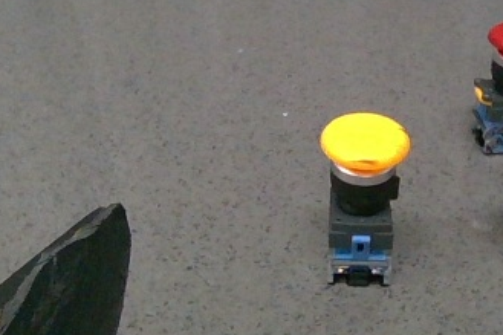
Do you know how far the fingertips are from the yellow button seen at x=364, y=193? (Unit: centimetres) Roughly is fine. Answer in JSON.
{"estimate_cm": 16}

